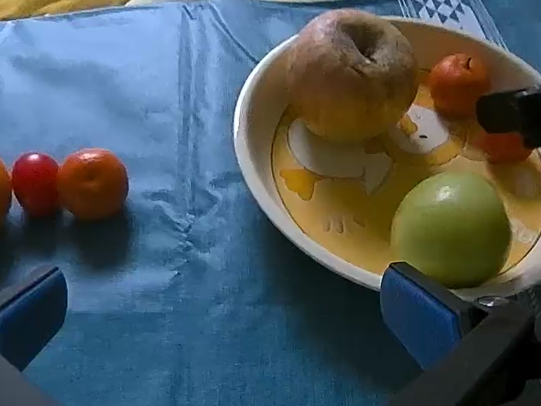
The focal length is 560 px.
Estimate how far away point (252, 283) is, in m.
0.26
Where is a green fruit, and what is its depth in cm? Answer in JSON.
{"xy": [451, 229], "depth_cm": 22.5}
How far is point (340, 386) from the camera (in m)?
0.23
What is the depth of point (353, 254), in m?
0.27
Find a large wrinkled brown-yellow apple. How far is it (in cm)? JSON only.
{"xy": [352, 70], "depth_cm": 27.1}
